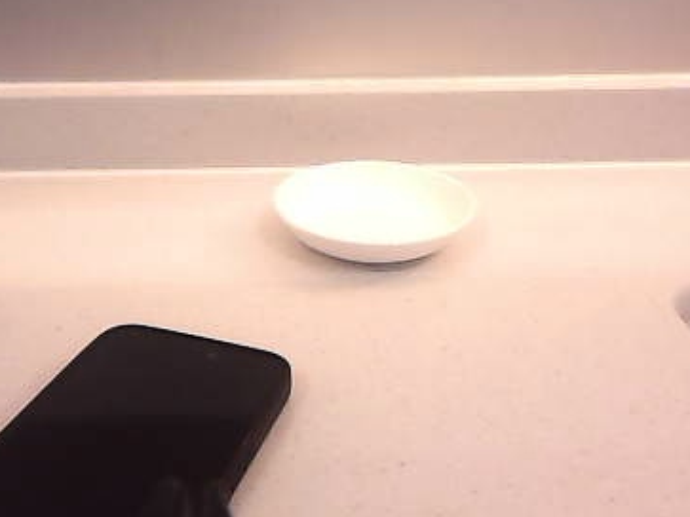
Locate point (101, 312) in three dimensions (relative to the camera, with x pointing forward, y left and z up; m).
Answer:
(0.374, 0.106, -0.024)

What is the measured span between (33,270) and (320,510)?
0.670 ft

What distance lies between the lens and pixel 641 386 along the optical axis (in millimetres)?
343

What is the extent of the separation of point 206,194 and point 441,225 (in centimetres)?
13.8

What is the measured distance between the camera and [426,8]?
0.508 meters

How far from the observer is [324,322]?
1.226 ft

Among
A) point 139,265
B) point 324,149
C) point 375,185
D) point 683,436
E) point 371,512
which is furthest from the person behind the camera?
point 324,149

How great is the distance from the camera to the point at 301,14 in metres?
0.502

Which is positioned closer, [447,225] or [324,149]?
[447,225]

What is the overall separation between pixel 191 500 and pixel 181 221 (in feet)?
0.718

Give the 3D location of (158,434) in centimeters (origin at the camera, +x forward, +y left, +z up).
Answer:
(28.9, 6.2, -5.8)

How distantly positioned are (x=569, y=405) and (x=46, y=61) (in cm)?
35.2

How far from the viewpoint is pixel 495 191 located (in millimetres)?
508

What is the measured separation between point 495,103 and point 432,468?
283mm

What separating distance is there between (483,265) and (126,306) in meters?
0.171

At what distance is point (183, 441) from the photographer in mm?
286

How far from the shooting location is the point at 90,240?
17.18 inches

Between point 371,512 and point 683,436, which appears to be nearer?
point 371,512

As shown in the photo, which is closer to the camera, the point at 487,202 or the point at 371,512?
the point at 371,512

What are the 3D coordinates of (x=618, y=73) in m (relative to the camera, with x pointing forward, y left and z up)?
(0.540, -0.168, 0.114)

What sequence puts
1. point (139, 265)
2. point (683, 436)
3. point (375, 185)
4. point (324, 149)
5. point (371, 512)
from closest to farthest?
point (371, 512)
point (683, 436)
point (139, 265)
point (375, 185)
point (324, 149)

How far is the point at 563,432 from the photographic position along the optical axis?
1.040 ft

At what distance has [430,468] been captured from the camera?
0.296 m
